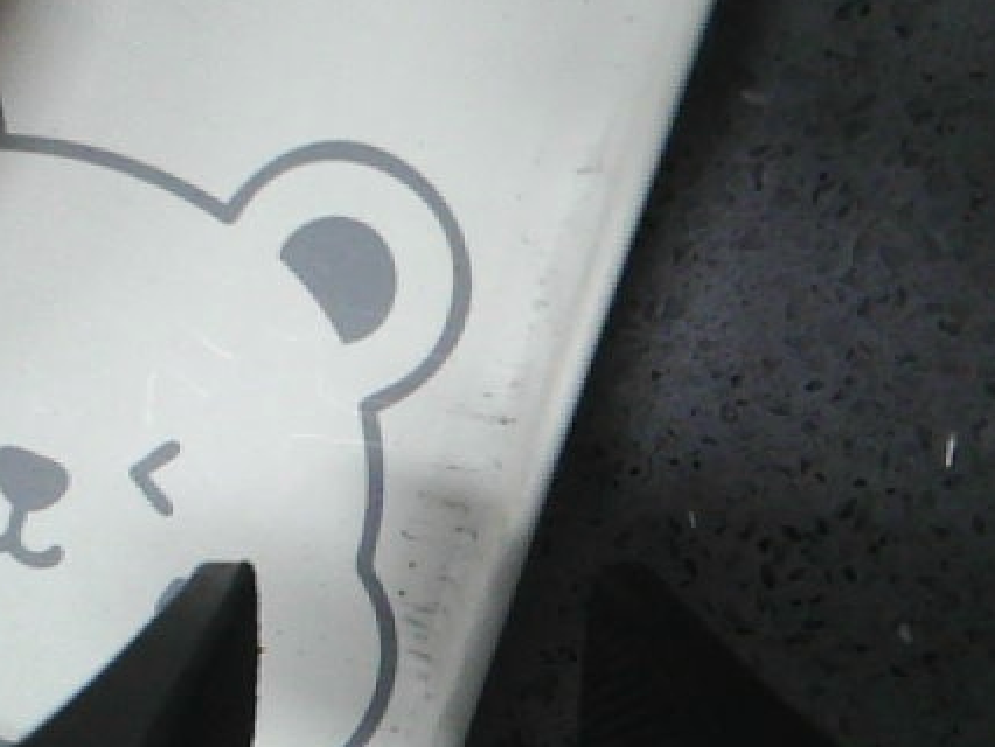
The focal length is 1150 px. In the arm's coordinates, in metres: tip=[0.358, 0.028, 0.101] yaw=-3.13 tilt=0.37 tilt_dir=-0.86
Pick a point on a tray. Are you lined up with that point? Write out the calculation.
Tray: pixel (202, 232)
Where the gripper would land: (472, 578)
Error right in the picture ≈ -0.038 m
Error up in the picture ≈ 0.043 m
Picture right, in the arm's axes = (cos(yaw), sin(yaw)) = (cos(-3.13), sin(-3.13)) = (-1.000, -0.012)
Picture up, in the arm's axes = (-sin(yaw), cos(yaw)) = (0.012, -1.000)
Move = error right × picture right + error up × picture up = -0.038 × (-1.000, -0.012) + 0.043 × (0.012, -1.000) = (0.039, -0.043) m
Goal = tip + move = (0.358, 0.028) + (0.039, -0.043) = (0.397, -0.015) m
Length of the move = √(0.039² + (-0.043)²) = 0.058 m
Lined up (within 0.02 m)? 0.058 ≥ 0.02, so no
